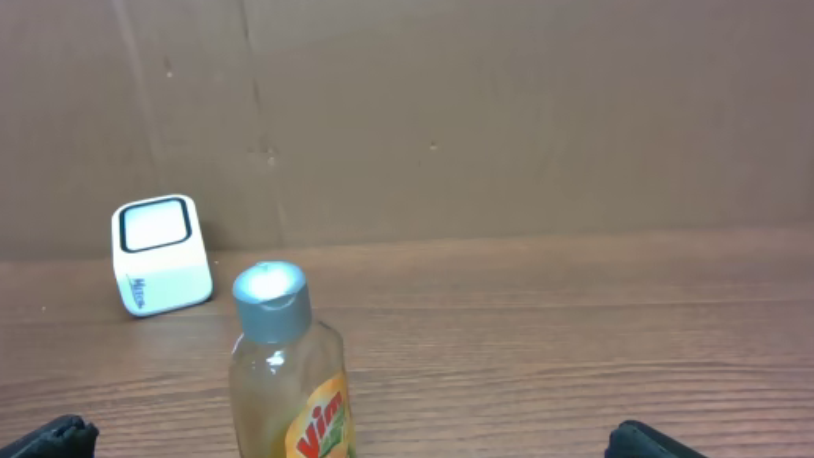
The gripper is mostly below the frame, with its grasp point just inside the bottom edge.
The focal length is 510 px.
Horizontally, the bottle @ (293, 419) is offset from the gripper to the left.
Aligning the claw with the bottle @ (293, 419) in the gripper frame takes 0.031 m left and 0.084 m down.
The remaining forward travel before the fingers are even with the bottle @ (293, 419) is 0.099 m.
